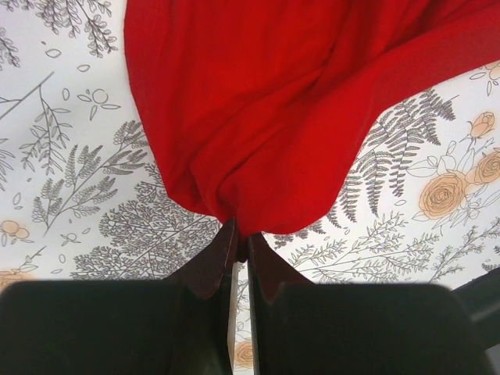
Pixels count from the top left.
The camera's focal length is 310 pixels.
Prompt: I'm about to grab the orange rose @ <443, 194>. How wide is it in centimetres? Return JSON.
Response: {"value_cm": 4.0}

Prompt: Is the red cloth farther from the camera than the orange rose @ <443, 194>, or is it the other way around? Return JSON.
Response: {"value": "orange rose"}

